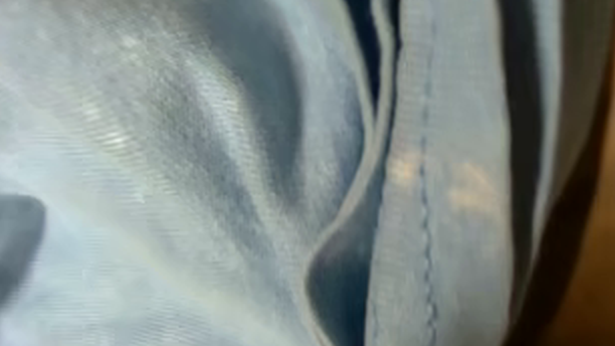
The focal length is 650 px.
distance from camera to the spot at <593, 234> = 3 in.
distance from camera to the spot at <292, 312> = 4 in.
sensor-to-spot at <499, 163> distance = 3 in.
